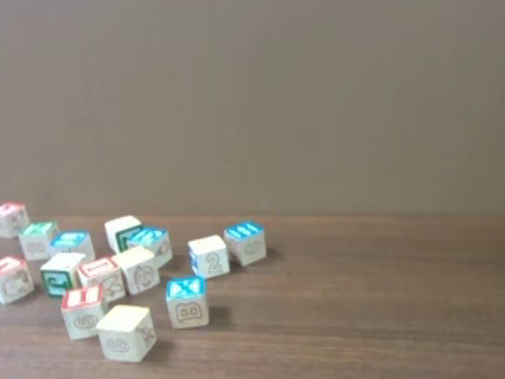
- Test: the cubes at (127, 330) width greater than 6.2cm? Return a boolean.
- False
